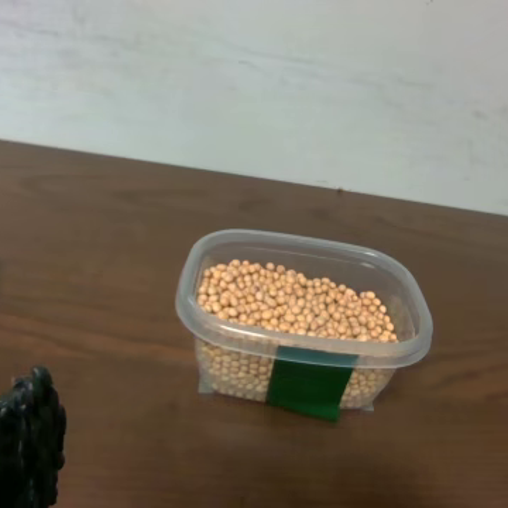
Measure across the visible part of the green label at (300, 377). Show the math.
True size: about 4.6 cm
Edge pixels: (272, 370), (345, 388)
Size in pixels = sqrt((345 - 272)^2 + (388 - 370)^2) = 75 px
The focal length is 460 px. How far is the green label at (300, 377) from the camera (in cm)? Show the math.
Distance = focal length * true size / size in pixels = 460 * 4.6 / 75 = 28.2 cm
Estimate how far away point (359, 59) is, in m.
0.53
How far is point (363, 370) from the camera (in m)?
0.27
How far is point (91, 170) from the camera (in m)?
0.55
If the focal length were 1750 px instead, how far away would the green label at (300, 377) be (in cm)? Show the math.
Distance = focal length * true size / size in pixels = 1750 * 4.6 / 75 = 107.3 cm
